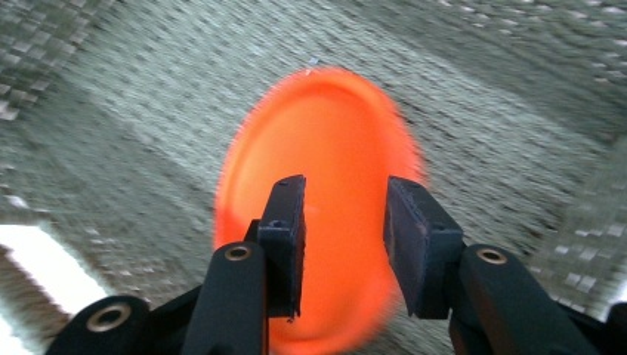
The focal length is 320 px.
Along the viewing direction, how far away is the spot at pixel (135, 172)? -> Around 246 mm
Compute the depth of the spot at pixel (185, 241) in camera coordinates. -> Around 229 mm
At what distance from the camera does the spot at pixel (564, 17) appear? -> Around 206 mm
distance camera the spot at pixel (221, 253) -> Around 69 mm
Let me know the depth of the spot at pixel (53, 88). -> Around 271 mm
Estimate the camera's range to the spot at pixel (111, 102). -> Around 260 mm
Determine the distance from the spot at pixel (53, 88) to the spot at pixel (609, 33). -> Around 411 mm
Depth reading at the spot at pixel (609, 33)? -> Around 199 mm
